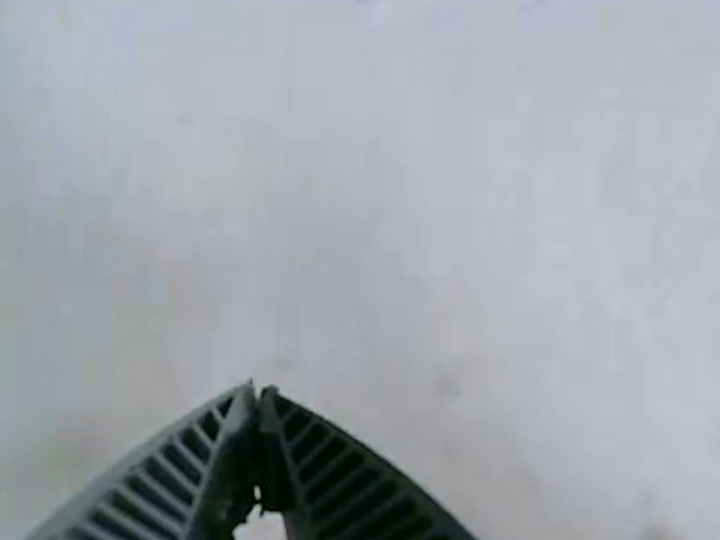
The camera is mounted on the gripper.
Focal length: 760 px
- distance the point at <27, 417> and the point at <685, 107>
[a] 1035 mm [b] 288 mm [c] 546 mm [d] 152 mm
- [d]
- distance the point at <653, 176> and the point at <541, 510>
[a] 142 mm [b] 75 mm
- [b]
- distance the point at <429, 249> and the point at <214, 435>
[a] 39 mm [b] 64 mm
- [b]
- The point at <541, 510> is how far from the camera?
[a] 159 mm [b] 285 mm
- [a]
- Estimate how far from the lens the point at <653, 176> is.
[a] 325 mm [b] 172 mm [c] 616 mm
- [b]
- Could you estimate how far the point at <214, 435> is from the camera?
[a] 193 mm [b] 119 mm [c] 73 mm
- [b]
